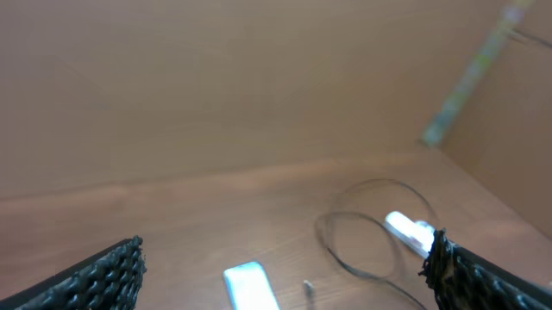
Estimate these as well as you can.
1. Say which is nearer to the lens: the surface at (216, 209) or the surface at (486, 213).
the surface at (216, 209)
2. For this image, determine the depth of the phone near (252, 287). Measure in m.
0.560 meters
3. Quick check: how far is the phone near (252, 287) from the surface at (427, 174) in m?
0.725 meters
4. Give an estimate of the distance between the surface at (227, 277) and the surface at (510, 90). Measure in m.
0.995 meters
